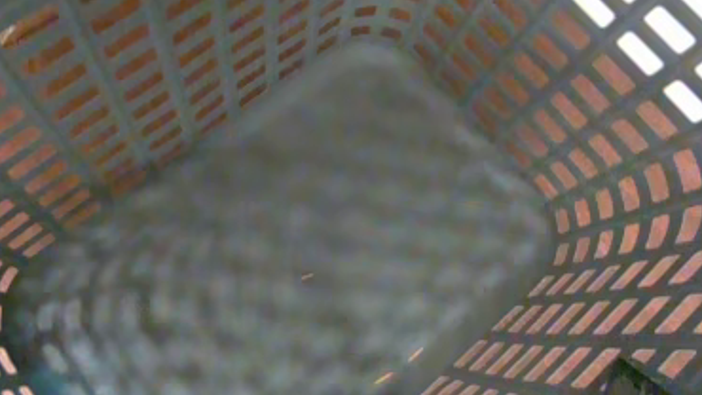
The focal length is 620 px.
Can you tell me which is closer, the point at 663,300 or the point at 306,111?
the point at 663,300

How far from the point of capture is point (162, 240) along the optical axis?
42.9cm

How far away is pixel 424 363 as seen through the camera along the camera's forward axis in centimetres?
43.8

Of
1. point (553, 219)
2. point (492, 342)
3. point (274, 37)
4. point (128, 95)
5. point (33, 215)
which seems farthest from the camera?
point (553, 219)

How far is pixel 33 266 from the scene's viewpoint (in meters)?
0.399

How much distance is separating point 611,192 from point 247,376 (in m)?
0.266

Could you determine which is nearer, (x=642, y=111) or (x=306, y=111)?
(x=642, y=111)

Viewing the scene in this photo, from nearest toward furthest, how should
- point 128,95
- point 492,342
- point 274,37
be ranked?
1. point 128,95
2. point 274,37
3. point 492,342

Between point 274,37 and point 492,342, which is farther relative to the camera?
point 492,342

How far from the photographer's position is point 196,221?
0.437m

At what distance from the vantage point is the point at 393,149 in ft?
1.557

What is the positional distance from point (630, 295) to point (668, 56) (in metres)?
0.122

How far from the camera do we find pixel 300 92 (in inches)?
18.54

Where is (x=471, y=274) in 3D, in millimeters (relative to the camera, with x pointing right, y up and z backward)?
(87, -56, -459)

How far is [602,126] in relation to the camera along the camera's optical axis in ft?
1.247

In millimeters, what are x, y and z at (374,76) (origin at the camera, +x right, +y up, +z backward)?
(18, 95, -488)

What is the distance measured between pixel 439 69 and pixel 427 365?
216 mm

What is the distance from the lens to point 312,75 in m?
0.471

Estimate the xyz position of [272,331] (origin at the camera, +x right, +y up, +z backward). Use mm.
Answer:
(-55, -93, -427)

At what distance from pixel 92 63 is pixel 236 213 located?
17.8 cm

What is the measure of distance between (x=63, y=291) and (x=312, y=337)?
6.84 inches

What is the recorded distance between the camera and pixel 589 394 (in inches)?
10.60

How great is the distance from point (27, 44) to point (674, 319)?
299mm
